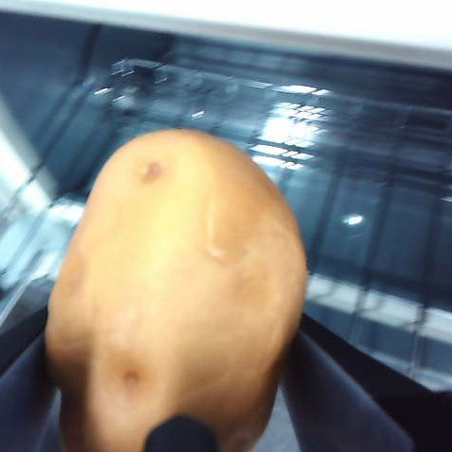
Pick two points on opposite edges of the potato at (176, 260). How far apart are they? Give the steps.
Physical span ≈ 6.0 cm
Edges: (176, 129), (176, 414)
Apparent span = 414 − 129 = 285 px
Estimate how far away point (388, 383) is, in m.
0.08
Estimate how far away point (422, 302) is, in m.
0.20
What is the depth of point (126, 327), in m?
0.08
